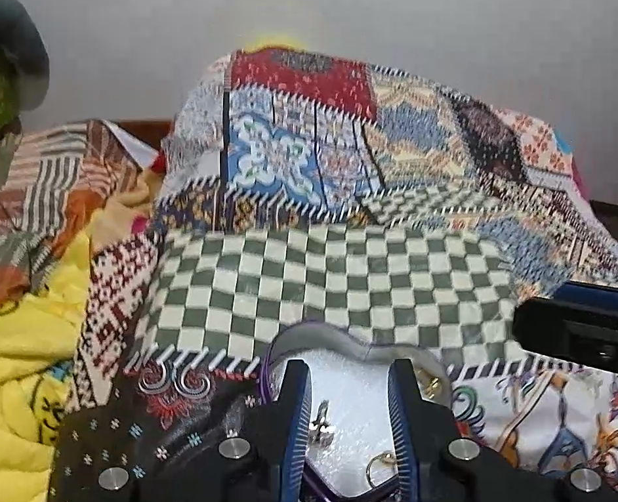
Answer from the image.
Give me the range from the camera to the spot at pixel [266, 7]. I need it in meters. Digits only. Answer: 1.145
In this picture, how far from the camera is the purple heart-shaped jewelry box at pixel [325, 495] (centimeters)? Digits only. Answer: 14.7
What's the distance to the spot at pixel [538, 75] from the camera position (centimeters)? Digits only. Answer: 130.9
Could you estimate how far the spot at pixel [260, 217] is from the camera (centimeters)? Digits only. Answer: 42.5
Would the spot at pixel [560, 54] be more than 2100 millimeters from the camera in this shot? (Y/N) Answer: N
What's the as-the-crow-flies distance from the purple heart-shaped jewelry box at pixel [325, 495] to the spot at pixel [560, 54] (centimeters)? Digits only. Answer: 172.2
